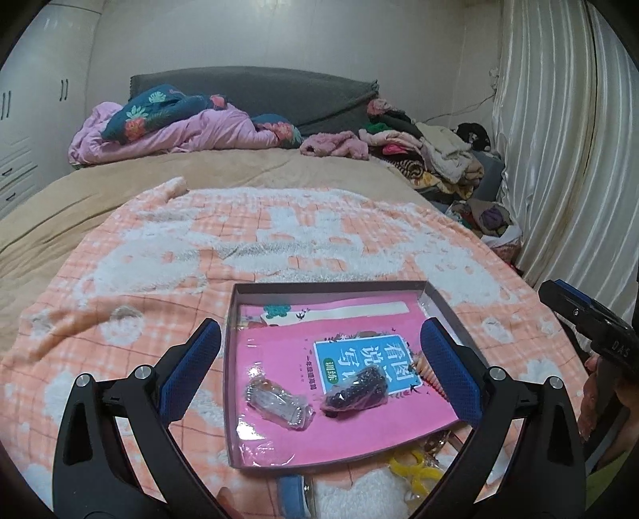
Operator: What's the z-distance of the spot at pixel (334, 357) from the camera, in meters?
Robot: 0.271 m
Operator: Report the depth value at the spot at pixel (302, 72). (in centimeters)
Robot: 164.6 cm
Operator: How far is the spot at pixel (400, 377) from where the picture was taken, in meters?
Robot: 0.258 m
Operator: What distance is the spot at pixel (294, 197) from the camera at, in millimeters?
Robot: 679 mm
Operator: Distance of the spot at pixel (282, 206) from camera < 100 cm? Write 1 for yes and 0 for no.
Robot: 1
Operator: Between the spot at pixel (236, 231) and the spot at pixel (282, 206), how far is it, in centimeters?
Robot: 17.9 cm
